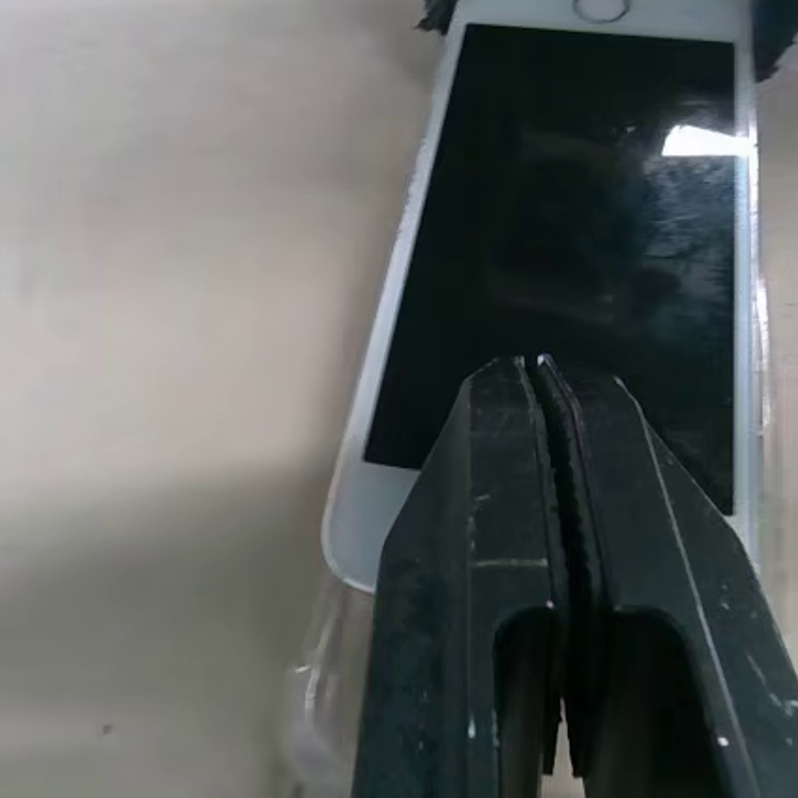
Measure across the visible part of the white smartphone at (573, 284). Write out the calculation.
Real span ≈ 5.5 cm
Opposite edges: (386, 279), (754, 289)
Span in pixels = √((754 − 386)² + (289 − 279)²) = 368 px
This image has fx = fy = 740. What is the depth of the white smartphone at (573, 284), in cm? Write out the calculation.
Distance from the camera = focal length × real span ÷ span in pixels = 740 × 5.5 ÷ 368 = 11.1 cm
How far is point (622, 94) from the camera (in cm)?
12.7
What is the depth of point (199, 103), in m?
0.153
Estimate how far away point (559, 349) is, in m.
0.105
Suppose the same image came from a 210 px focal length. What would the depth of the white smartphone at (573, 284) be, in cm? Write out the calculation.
Distance from the camera = focal length × real span ÷ span in pixels = 210 × 5.5 ÷ 368 = 3.1 cm
